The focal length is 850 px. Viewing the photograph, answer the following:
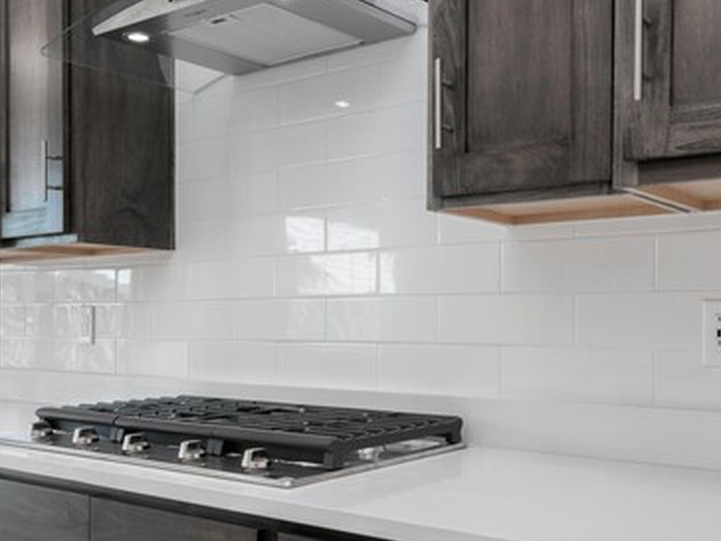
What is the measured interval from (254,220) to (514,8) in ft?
3.52

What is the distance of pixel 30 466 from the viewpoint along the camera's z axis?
5.52 ft

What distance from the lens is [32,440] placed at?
1837 mm

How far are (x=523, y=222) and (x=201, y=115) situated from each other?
1.14 metres

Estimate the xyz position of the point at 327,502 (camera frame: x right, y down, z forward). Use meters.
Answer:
(-0.05, 0.34, 1.25)

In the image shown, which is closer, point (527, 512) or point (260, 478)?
point (527, 512)

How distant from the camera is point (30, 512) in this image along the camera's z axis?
1689mm

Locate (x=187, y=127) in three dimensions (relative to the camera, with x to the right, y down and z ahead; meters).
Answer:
(-0.50, -0.42, 2.53)

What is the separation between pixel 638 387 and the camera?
1.60 m

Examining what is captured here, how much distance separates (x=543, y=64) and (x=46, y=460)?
118 cm

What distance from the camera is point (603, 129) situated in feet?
4.39

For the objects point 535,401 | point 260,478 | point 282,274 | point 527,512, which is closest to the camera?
point 527,512

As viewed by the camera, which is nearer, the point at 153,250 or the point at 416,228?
the point at 416,228

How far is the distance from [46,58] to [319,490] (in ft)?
5.26

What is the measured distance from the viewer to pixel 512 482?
1374 millimetres

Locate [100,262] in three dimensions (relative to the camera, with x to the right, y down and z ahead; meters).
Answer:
(-0.81, -0.02, 2.72)

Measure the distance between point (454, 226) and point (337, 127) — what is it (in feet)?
1.45

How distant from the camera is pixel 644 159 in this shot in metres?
1.28

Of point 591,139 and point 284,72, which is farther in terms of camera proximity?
point 284,72

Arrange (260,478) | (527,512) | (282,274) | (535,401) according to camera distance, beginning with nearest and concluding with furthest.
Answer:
(527,512) < (260,478) < (535,401) < (282,274)

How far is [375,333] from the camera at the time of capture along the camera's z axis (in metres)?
2.03

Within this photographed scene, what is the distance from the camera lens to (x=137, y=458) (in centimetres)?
159

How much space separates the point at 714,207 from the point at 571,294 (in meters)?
0.34
